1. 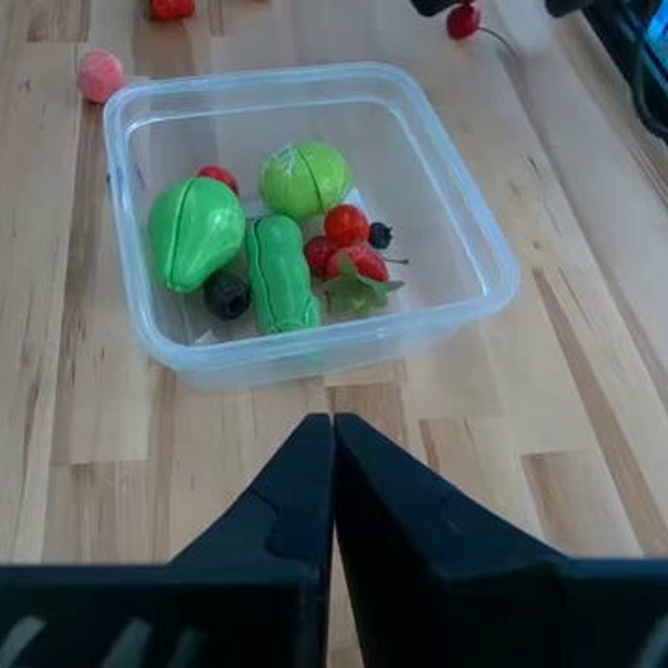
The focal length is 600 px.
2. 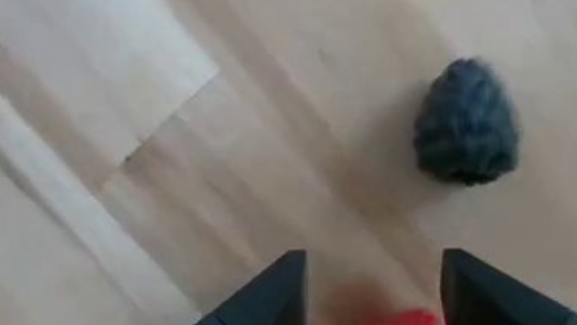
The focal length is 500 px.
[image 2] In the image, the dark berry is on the right.
